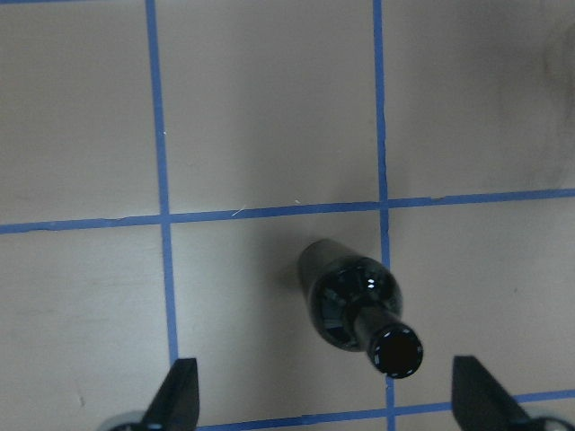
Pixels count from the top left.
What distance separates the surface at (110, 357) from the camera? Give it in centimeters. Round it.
46 centimeters
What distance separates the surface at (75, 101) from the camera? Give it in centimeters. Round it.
44 centimeters
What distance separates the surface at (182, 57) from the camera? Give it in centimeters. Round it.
44 centimeters
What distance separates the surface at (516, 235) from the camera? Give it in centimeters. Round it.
48 centimeters
